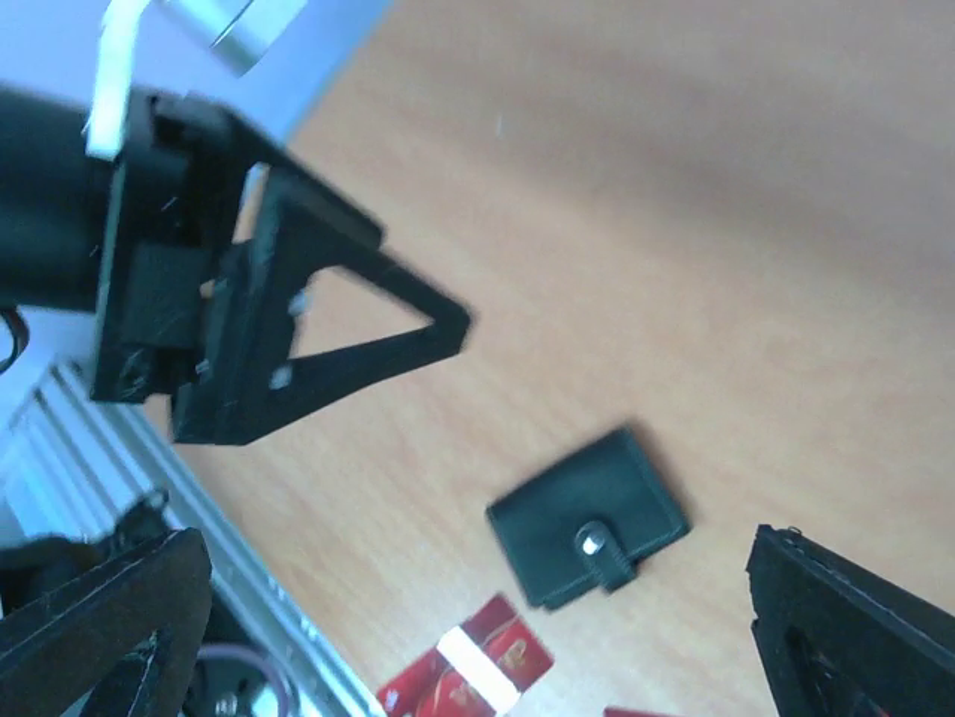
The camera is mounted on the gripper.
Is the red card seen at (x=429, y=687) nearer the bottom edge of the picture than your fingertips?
yes
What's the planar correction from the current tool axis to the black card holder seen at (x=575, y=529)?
5.9 cm to the right / 17.6 cm down
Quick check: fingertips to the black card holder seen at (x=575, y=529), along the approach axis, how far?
20.1 cm
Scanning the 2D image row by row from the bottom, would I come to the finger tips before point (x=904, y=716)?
no
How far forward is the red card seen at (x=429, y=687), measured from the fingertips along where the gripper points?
17.4 cm
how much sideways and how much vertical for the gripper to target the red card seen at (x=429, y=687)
3.1 cm to the left / 28.6 cm down
